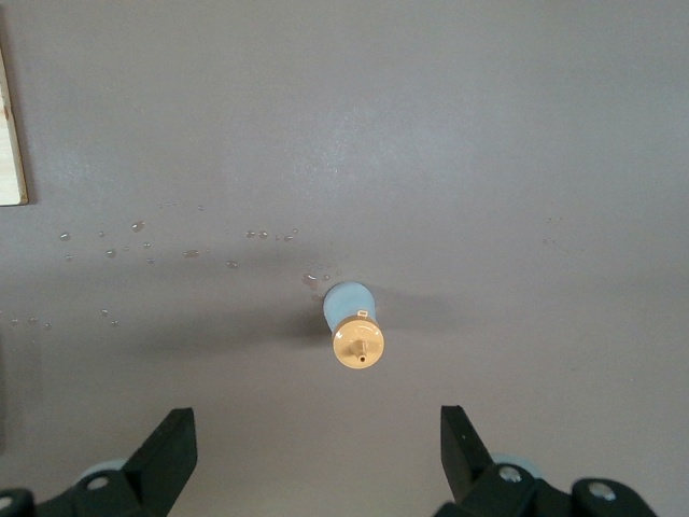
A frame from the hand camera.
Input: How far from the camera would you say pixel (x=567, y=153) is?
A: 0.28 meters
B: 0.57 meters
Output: B
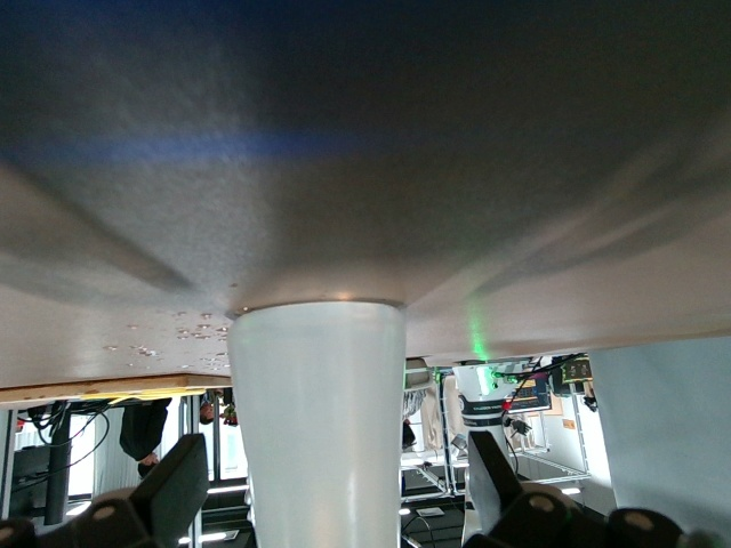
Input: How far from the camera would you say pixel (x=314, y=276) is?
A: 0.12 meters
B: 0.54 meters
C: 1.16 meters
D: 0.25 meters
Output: A
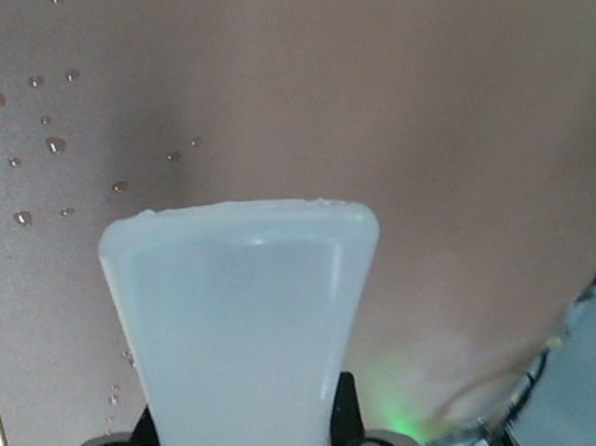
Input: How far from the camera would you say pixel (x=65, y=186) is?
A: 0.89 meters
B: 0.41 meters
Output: B
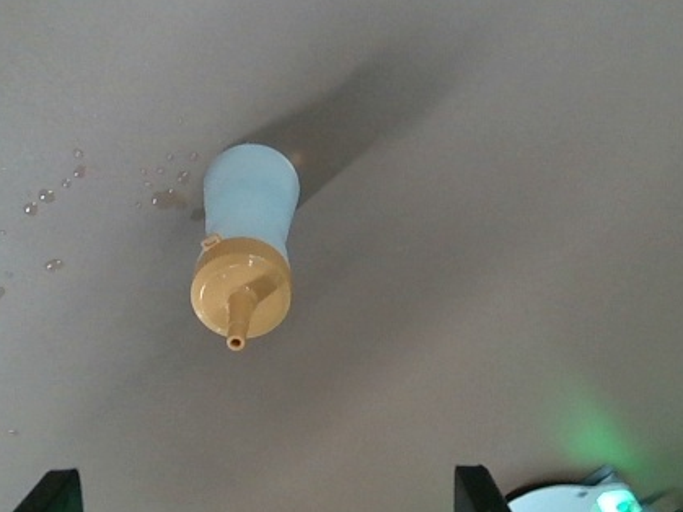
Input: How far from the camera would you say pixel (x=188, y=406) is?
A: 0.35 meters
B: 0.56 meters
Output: B
